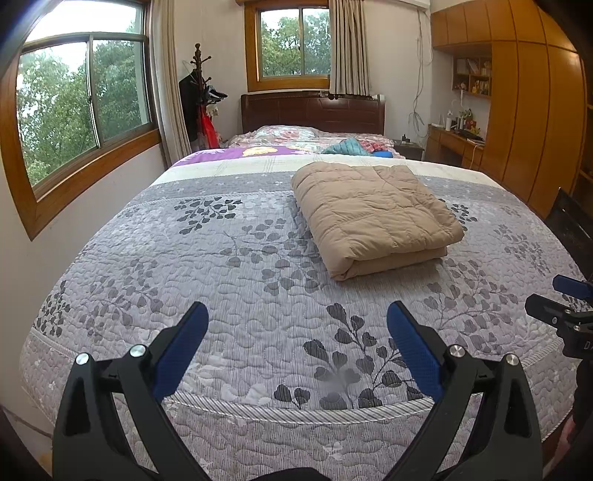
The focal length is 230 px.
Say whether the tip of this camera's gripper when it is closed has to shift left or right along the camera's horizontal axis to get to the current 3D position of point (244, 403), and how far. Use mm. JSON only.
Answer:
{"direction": "left", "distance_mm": 60}

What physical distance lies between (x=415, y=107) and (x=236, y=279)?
324.8 cm

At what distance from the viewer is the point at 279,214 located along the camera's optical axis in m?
0.486

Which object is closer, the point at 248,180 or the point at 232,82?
the point at 248,180

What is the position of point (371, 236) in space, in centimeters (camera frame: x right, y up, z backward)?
(9.9, 0.9, -30.2)

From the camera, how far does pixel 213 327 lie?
0.885 ft

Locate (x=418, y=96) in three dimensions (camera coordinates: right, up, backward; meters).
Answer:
(1.612, 1.994, -2.270)

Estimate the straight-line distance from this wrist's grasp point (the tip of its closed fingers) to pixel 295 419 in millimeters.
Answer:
155

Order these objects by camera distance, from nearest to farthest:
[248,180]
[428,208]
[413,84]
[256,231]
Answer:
1. [428,208]
2. [256,231]
3. [248,180]
4. [413,84]

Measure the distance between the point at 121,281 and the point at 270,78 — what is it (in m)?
2.986

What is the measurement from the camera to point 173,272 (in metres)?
0.347

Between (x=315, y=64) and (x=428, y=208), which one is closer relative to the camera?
(x=428, y=208)

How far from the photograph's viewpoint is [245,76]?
2294mm

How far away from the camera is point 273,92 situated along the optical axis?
2.391 metres

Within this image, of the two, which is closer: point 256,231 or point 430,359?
point 430,359

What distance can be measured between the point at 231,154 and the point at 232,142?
4.812 feet

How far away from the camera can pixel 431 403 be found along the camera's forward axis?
0.579 feet

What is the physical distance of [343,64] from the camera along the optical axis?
2.082 meters

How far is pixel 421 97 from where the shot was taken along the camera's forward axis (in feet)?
7.464

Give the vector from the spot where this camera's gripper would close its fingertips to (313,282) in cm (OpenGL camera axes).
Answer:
(2.1, -2.4, -20.0)

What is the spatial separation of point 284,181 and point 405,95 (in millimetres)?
2853

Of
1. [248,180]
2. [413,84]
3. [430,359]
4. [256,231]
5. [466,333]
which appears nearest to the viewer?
[430,359]

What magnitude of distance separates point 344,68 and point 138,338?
3038mm

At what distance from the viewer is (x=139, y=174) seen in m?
1.437

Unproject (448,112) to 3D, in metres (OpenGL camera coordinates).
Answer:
(1.956, 1.718, -2.117)

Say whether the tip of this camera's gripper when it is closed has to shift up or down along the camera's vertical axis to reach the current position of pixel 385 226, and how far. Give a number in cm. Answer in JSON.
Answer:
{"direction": "up", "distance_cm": 5.9}

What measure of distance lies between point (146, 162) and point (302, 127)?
176.2 cm
